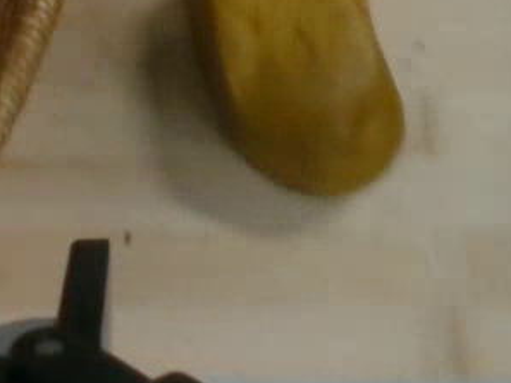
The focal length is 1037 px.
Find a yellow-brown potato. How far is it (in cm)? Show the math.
Pixel: (296, 54)
Endpoints: (207, 83), (375, 31)
Span in pixels = √((375 - 207)² + (83 - 31)²) = 176 px
Physical span ≈ 5.4 cm
Depth = focal length · physical span / span in pixels = 1037 · 5.4 / 176 = 31.8 cm
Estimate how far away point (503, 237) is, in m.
0.337
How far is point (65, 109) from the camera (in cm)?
34.5
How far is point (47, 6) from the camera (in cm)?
27.6
